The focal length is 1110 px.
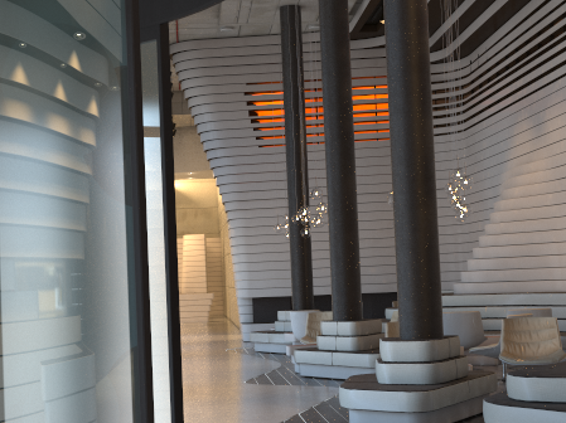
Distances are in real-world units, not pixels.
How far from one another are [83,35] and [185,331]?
26.0 metres

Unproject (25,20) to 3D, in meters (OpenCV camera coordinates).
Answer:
(-0.60, -0.44, 2.59)

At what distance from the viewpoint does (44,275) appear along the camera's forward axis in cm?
257

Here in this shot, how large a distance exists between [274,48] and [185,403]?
11888 millimetres

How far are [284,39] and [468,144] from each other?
13.8 feet

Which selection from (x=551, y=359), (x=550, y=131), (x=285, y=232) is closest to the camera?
(x=551, y=359)

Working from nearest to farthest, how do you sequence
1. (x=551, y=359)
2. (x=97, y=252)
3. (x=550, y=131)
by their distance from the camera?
1. (x=97, y=252)
2. (x=551, y=359)
3. (x=550, y=131)

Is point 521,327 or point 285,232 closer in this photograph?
point 521,327

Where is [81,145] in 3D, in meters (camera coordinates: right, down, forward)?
(-0.48, -0.16, 2.66)

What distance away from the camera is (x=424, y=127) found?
9.44 m

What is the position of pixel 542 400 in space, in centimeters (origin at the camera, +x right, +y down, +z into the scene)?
(172, 126, 736)

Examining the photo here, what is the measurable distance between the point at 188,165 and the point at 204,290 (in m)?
4.80

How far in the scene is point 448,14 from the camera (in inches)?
770

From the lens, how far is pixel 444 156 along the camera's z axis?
2169 centimetres

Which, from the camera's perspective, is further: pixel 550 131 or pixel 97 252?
pixel 550 131

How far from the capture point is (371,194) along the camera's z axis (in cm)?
2210

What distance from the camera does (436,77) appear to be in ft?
72.6

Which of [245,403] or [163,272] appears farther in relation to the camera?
[245,403]

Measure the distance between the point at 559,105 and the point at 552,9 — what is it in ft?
5.12

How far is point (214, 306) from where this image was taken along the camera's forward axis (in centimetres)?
4093

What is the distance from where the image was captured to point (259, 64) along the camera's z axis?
22349 millimetres

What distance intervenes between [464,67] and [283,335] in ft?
22.5

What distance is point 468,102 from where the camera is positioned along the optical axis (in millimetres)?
21542
